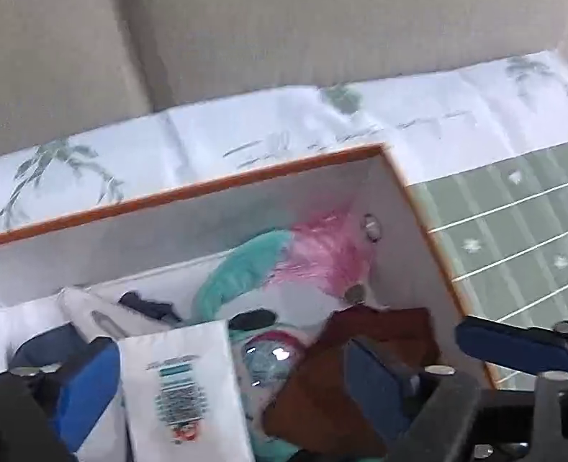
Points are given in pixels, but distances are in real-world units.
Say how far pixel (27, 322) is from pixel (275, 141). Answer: approx. 26.3 centimeters
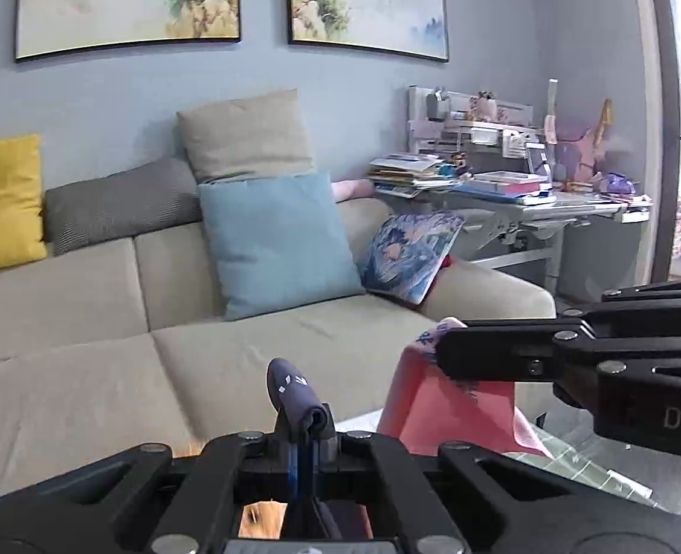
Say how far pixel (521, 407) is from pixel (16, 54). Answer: approx. 179.8 centimeters
